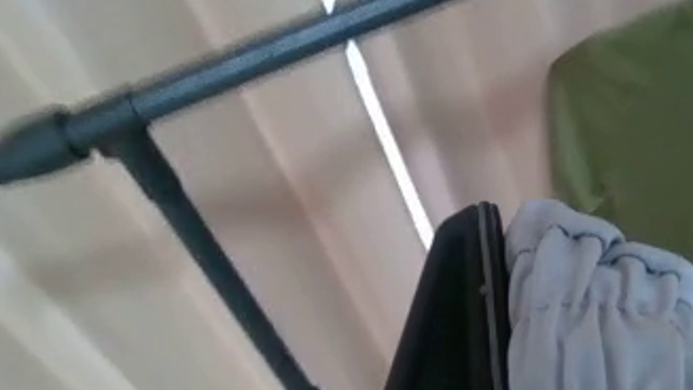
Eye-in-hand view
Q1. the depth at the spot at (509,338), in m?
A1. about 0.093 m

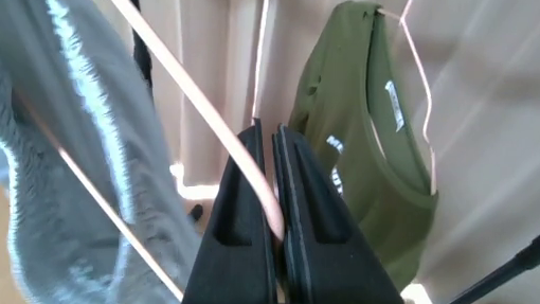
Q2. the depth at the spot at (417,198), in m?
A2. about 0.356 m

